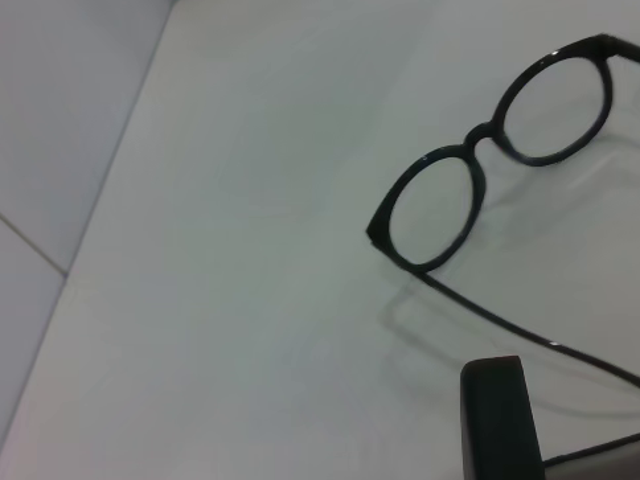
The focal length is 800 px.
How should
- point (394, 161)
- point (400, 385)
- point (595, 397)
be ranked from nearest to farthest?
point (595, 397) < point (400, 385) < point (394, 161)

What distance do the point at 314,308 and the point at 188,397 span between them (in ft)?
0.262

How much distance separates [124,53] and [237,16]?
4.15 inches

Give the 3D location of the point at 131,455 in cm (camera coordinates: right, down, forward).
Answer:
(-9.6, 11.0, 40.9)

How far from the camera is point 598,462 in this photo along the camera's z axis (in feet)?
0.941

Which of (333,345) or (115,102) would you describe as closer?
(333,345)

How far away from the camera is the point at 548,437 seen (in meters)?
0.306

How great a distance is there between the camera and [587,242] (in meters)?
0.361

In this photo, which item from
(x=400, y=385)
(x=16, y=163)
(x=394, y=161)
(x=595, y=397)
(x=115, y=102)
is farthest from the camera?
(x=115, y=102)

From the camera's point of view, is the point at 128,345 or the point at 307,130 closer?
the point at 128,345

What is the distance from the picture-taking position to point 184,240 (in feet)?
1.716

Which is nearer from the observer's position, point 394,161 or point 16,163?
point 394,161

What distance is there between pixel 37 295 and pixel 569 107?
13.57 inches

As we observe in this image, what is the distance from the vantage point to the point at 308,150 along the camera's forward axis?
1.723ft

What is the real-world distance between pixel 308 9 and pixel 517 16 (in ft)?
0.694

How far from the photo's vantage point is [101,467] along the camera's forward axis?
41.5cm

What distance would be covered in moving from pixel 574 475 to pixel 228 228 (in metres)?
0.281

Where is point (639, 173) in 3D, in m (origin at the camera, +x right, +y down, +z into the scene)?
(0.147, -0.031, 0.375)

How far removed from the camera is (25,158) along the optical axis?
21.70 inches

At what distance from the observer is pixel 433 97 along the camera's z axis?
19.59 inches

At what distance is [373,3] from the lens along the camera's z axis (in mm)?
621

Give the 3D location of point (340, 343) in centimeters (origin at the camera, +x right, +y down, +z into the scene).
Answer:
(1.0, 5.1, 39.3)

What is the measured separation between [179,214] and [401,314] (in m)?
0.215
